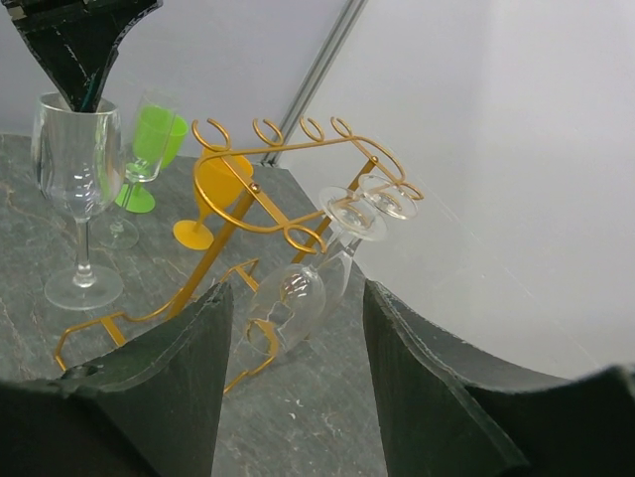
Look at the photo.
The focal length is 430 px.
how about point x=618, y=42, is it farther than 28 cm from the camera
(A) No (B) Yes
B
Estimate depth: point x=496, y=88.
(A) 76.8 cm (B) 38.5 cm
A
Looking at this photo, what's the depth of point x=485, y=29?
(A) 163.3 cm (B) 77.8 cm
B
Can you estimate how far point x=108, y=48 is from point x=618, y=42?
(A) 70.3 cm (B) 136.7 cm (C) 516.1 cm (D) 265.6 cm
A
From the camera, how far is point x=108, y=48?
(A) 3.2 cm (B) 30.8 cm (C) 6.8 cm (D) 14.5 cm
B
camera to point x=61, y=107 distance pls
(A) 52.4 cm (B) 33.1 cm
B
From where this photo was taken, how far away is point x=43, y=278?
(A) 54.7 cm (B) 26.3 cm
A
